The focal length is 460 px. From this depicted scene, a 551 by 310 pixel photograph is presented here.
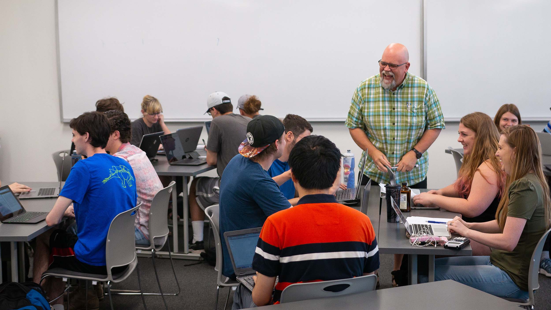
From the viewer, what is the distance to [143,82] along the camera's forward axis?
5703mm

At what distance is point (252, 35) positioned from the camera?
5395 mm

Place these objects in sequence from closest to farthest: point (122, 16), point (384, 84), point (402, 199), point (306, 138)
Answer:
1. point (306, 138)
2. point (402, 199)
3. point (384, 84)
4. point (122, 16)

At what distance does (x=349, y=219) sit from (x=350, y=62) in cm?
406

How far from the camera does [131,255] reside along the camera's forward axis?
99.8 inches

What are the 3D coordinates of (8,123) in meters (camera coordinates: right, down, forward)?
(-3.58, -0.43, 6.10)

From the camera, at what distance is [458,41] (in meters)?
4.98

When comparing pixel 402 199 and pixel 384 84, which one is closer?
pixel 402 199

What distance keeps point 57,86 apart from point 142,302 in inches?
153

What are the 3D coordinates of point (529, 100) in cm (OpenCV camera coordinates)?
(275, -59, 494)

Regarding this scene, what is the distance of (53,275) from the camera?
7.81 feet

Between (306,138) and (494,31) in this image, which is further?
(494,31)

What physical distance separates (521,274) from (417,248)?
538 millimetres

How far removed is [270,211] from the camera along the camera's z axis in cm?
192

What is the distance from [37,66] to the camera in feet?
19.4

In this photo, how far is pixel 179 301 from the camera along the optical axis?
312cm

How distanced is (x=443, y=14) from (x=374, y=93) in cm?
243

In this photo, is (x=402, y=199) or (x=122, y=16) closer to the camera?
(x=402, y=199)

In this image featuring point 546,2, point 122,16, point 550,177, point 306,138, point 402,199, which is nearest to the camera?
point 306,138

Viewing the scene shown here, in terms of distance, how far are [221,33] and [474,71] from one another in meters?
2.91

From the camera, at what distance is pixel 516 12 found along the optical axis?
486 centimetres

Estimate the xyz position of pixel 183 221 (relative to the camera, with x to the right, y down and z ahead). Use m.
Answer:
(-0.82, 0.60, 4.10)

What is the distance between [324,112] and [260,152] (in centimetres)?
344
